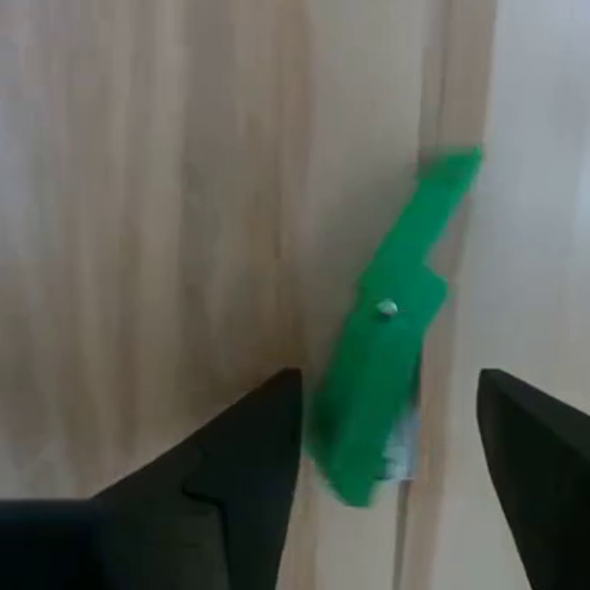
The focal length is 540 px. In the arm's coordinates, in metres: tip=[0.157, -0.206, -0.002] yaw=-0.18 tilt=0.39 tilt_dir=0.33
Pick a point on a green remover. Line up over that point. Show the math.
Green remover: at (383, 332)
Going straight down, the gripper lands at: (394, 390)
Offset right in the picture ≈ -0.003 m
Offset up in the picture ≈ 0.013 m
Picture right, in the arm's axes = (cos(yaw), sin(yaw)) = (cos(-0.18), sin(-0.18)) = (0.984, -0.179)
Picture up, in the arm's axes = (-sin(yaw), cos(yaw)) = (0.179, 0.984)
Move = offset right * picture right + offset up * picture up = -0.003 * (0.984, -0.179) + 0.013 * (0.179, 0.984) = (-0.001, 0.013) m
New position = tip + move = (0.157, -0.206) + (-0.001, 0.013) = (0.156, -0.193) m
Length of the move = sqrt((-0.001)^2 + 0.013^2) = 0.013 m
Lined up already (within 0.02 m)? 0.013 < 0.02, so yes
